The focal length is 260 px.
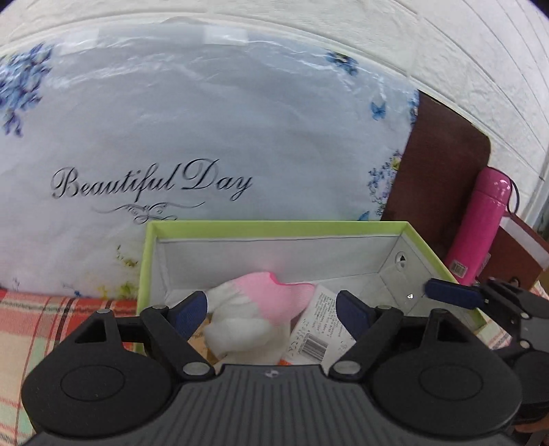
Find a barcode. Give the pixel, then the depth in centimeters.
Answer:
(314,348), 19.0 centimeters

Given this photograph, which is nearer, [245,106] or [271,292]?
[245,106]

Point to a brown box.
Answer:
(522, 247)

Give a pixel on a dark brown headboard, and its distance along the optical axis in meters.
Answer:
(436, 165), 0.255 meters

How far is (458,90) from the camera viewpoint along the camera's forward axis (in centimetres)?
22.4

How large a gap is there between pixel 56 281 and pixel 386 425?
31.2 cm

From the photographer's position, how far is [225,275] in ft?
0.826

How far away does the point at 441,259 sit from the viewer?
0.359 metres

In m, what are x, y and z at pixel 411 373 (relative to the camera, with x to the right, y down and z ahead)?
(0.037, 0.038, 0.053)

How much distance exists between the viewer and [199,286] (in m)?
0.256

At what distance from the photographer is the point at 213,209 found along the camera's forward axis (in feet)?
0.695

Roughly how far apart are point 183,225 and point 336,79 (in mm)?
175

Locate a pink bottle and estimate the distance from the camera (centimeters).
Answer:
(480, 223), 27.8 centimeters

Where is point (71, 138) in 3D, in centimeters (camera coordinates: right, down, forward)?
(-15.1, -7.1, 13.8)

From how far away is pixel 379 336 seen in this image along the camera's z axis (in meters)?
0.074

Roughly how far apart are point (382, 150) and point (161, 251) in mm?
228

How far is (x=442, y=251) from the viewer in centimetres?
36.3

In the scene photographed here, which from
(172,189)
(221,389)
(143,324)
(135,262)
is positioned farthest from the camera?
(135,262)

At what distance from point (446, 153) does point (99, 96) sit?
357mm

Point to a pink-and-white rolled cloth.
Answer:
(254, 309)

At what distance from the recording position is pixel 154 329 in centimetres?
7.7

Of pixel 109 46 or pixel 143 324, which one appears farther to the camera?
pixel 109 46
